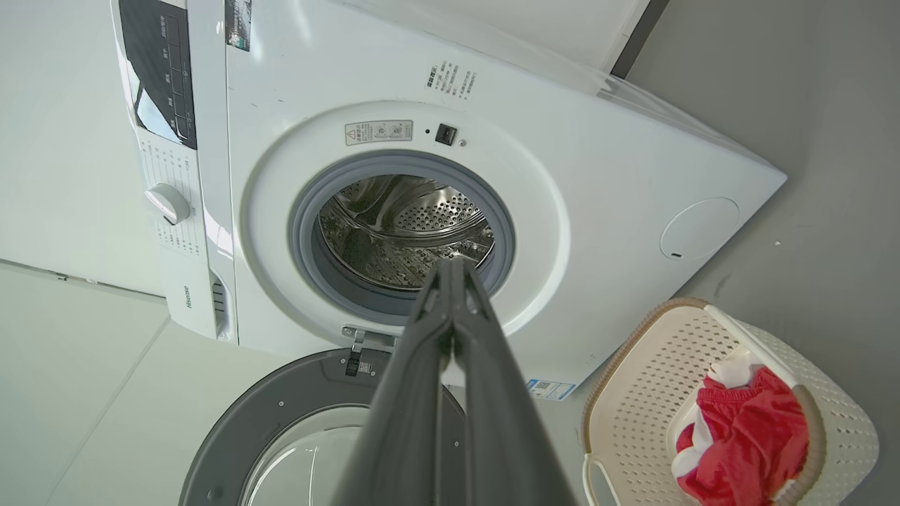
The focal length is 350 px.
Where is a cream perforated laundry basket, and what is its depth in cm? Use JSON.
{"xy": [642, 399], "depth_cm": 53.8}
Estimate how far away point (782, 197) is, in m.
0.475
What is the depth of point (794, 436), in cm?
34.3
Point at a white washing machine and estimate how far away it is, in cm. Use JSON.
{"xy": [373, 141], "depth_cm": 42.3}
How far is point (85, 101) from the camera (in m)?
0.866
